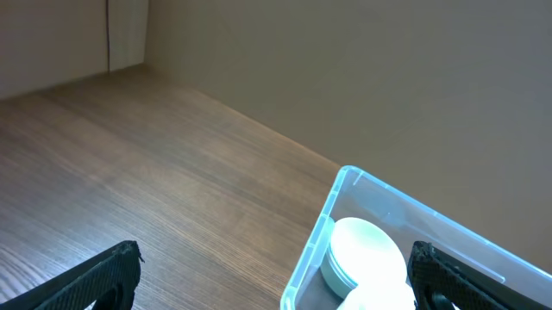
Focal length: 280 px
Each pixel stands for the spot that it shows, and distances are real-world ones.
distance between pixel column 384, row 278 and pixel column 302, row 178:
26 centimeters
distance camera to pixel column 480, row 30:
46 centimeters
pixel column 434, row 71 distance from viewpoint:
51 centimeters
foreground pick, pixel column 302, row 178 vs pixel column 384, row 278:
pixel column 384, row 278
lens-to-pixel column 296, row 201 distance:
53 centimeters
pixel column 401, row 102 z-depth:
56 centimeters
